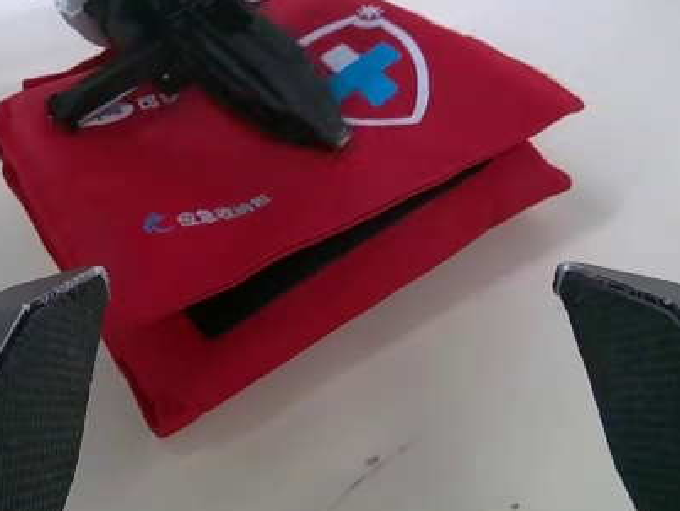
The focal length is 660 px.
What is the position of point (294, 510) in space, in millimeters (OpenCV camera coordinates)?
(-12, 66, 171)

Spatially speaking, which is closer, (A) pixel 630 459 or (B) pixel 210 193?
(A) pixel 630 459

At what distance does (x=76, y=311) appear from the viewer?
3.39 inches

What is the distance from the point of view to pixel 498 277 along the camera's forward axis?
238 mm

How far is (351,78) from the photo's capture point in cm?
25.0

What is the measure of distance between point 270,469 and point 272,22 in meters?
0.158

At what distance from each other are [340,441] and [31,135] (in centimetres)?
15.9

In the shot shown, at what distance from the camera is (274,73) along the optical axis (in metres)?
0.228

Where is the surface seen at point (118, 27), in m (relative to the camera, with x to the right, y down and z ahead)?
(-0.080, -0.083, 0.229)

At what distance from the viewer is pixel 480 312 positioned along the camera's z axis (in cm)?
22.6

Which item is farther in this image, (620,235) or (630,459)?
(620,235)

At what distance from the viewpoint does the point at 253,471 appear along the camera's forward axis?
0.180 metres

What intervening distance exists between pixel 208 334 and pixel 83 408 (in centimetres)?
11.1

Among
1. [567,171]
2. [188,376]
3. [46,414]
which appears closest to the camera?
[46,414]

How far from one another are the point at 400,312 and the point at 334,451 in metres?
0.059

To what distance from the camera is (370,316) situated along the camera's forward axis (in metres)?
0.226

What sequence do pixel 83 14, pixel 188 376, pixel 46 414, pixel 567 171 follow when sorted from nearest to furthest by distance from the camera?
pixel 46 414
pixel 188 376
pixel 83 14
pixel 567 171

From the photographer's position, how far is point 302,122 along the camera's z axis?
0.223m

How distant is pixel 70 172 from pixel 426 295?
13.1 centimetres

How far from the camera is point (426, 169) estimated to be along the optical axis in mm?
222

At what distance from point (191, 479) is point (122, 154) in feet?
0.376

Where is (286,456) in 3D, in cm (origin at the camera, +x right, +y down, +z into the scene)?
(-1.5, 5.6, 18.4)
